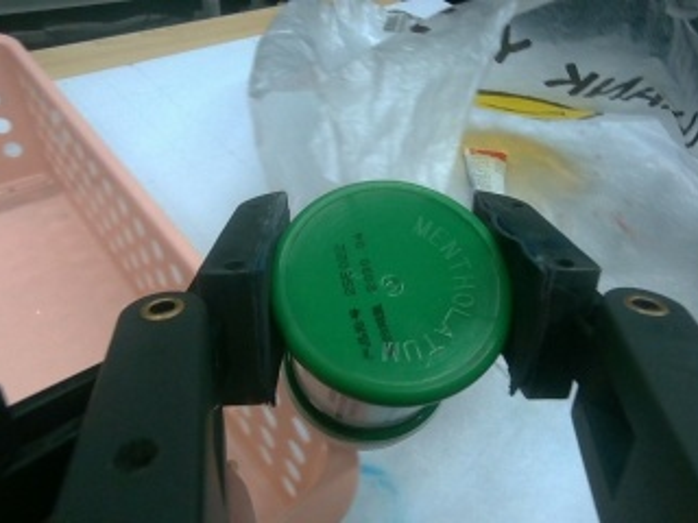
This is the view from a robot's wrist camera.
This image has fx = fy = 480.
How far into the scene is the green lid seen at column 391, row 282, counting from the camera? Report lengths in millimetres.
approx. 88 mm
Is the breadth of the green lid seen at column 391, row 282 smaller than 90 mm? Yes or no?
yes
